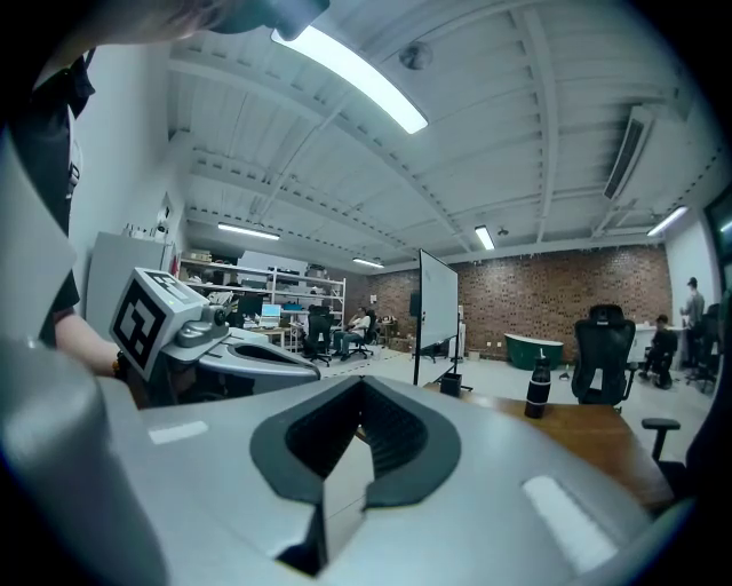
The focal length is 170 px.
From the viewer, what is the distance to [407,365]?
3.40 m

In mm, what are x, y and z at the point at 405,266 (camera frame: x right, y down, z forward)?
(1267, -758, 5282)

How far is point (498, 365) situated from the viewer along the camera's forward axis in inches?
118.63

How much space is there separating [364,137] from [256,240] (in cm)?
365.7

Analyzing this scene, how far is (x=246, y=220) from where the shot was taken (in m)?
3.18

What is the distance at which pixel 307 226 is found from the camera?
3.60 meters

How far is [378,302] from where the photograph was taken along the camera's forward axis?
588.6 centimetres

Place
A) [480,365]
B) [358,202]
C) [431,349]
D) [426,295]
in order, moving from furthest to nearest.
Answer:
[431,349] → [480,365] → [358,202] → [426,295]

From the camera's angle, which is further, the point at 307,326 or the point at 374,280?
the point at 374,280

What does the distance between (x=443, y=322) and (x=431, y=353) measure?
2600mm

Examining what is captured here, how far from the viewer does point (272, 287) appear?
352.2 cm

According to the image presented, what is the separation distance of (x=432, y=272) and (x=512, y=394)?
2.16 m

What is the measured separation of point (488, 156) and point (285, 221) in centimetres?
370.4

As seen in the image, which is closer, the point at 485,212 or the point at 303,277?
the point at 485,212

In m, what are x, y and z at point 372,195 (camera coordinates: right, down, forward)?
(0.118, -1.512, 2.541)

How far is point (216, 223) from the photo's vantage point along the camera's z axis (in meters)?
2.89

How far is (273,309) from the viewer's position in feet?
9.87

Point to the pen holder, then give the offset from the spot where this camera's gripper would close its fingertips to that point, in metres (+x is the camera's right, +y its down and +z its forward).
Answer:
[454, 383], offset (0.426, 0.384, 0.590)
